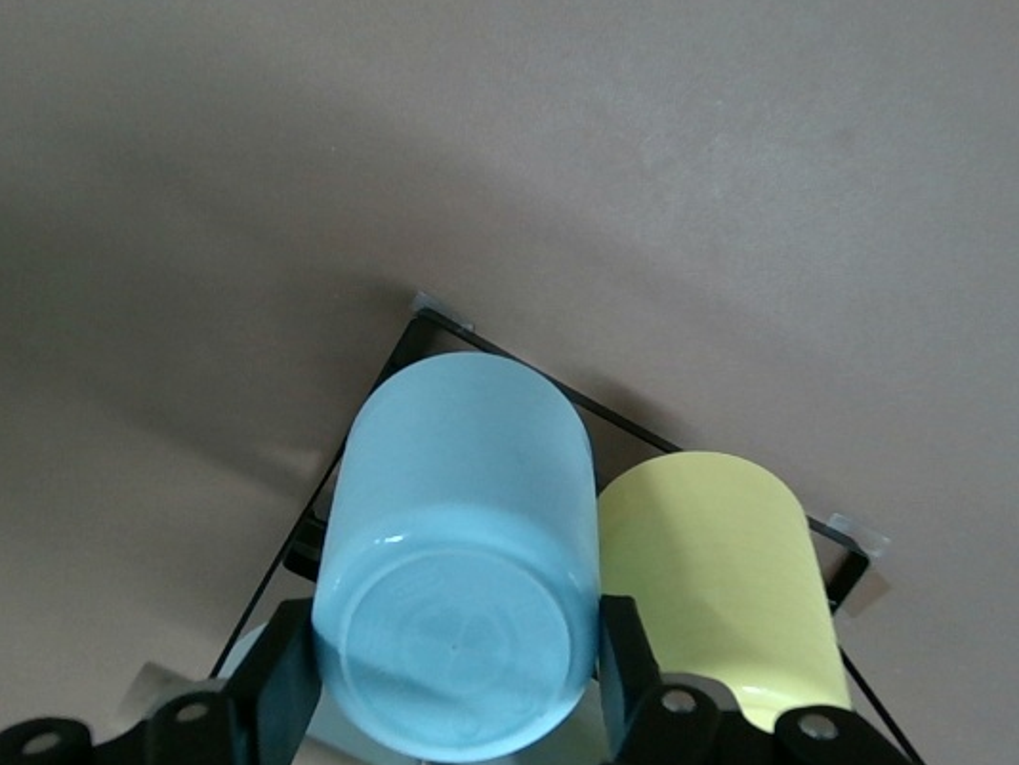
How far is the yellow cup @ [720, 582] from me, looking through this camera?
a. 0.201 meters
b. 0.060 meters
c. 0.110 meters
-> a
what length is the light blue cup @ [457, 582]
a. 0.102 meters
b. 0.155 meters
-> a
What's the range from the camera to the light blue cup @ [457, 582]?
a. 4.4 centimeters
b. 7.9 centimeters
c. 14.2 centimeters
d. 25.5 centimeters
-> c
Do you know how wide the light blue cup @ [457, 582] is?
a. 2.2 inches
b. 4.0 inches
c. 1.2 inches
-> a
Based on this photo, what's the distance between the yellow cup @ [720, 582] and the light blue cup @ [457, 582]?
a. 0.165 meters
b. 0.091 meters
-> b
